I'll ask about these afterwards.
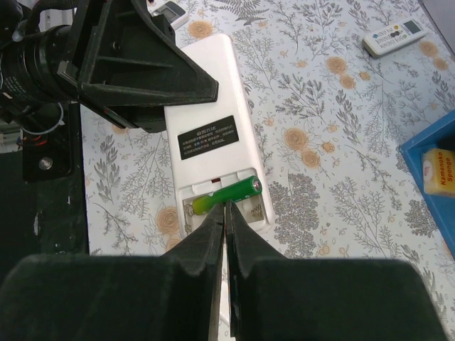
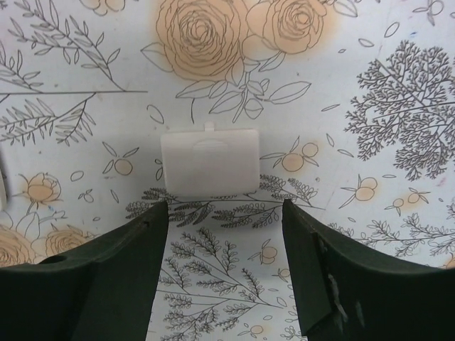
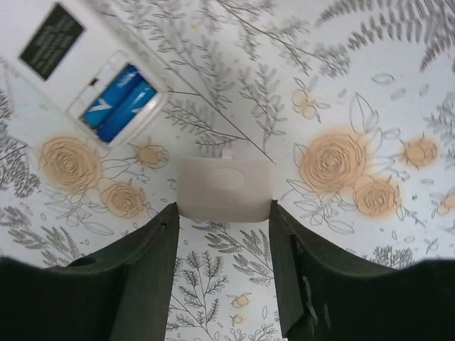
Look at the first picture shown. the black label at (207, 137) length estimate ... 3.6 centimeters
